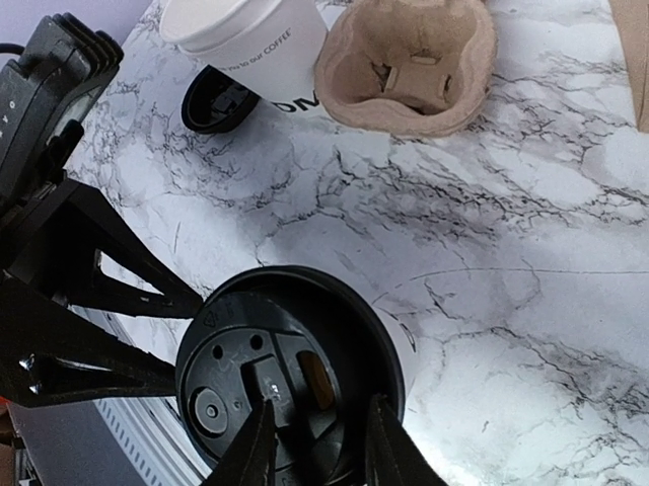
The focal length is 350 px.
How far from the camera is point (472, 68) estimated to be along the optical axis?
0.156 meters

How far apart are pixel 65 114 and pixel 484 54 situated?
0.186 metres

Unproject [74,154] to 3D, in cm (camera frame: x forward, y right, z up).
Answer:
(48.2, -40.8, 14.5)

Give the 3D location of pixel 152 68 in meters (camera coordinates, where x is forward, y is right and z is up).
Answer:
(0.407, -0.226, 0.237)

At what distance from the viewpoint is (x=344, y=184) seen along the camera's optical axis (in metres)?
0.238

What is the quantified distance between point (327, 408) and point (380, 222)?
14.7cm

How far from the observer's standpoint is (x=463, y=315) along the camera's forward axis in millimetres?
187

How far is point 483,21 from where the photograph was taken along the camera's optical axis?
15.4 centimetres

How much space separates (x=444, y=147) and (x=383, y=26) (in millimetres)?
93

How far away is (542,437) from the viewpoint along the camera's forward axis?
0.149 m

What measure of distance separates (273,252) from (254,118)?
123 millimetres

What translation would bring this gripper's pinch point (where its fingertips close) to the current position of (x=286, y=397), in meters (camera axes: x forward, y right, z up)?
(0.004, -0.010, 0.005)

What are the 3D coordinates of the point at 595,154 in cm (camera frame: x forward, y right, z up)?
(16.3, 17.2, 5.3)

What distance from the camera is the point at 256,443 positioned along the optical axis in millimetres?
70

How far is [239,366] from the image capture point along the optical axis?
0.105 m

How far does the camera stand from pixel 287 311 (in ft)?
0.327

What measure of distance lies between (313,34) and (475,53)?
3.81 inches

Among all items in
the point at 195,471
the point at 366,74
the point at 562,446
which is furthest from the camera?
the point at 195,471

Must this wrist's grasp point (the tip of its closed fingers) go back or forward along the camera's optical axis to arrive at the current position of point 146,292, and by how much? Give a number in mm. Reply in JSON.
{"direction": "forward", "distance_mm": 68}

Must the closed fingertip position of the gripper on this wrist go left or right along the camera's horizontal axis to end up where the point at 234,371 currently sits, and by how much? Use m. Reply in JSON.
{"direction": "left", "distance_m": 0.028}

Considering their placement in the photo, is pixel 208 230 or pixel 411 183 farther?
pixel 208 230

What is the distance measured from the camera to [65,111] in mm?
73

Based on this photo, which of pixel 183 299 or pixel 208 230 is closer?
pixel 183 299

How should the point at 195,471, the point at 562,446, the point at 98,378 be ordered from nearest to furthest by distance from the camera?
the point at 98,378 < the point at 562,446 < the point at 195,471

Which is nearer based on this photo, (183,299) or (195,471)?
(183,299)

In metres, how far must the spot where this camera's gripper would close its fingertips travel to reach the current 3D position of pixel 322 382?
0.011

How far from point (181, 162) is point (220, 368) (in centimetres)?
26.9
